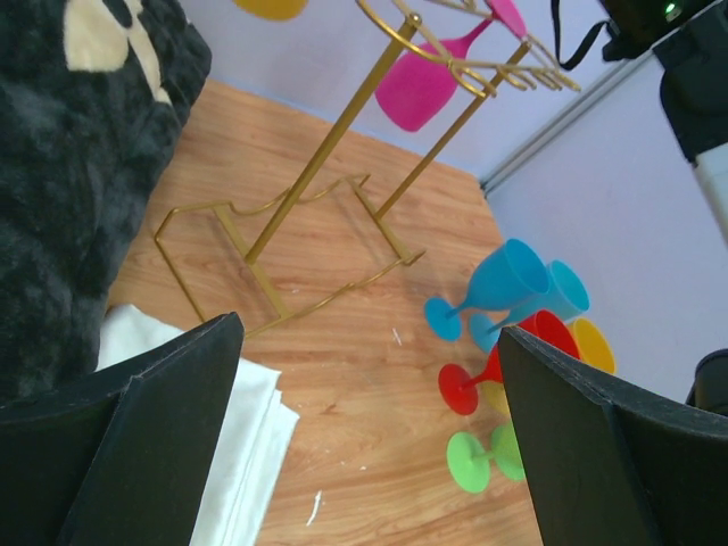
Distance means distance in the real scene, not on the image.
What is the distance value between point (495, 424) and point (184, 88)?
1.877 feet

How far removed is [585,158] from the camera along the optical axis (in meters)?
0.890

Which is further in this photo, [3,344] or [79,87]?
[79,87]

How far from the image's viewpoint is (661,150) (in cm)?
78.1

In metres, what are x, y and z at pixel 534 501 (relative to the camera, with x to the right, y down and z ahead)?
(0.043, 0.059, 0.116)

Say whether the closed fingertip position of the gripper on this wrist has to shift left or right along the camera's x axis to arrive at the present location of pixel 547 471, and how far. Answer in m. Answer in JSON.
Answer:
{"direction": "right", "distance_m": 0.044}

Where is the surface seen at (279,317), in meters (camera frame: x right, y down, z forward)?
(-0.106, 0.047, 0.512)

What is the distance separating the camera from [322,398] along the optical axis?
491 millimetres

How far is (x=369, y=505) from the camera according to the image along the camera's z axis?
1.504ft

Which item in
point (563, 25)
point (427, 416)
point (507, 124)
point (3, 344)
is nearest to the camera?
point (3, 344)

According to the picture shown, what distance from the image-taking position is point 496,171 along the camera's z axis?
3.398ft

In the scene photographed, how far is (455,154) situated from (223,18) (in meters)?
0.533

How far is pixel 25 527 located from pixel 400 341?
55.6 centimetres

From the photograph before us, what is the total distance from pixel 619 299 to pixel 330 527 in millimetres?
665

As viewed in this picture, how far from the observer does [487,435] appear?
615mm

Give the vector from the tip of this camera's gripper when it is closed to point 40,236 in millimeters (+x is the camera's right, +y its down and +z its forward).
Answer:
(-174, -40, 82)

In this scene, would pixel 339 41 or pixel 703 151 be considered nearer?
pixel 703 151

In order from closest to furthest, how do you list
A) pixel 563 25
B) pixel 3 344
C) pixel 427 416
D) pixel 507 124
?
pixel 3 344 → pixel 427 416 → pixel 563 25 → pixel 507 124

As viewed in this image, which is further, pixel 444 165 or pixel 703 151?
pixel 444 165

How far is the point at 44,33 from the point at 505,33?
675 millimetres

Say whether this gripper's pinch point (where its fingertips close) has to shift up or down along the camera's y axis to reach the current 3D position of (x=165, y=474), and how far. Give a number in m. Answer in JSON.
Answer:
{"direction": "down", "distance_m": 0.026}

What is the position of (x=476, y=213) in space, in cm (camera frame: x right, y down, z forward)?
(22.1, -13.4, 93.4)

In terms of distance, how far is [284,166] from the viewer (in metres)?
0.652

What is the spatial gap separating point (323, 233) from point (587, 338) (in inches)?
15.28

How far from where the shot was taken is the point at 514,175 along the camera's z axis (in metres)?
1.020

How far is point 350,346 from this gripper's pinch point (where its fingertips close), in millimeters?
411

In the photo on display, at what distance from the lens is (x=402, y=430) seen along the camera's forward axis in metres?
0.533
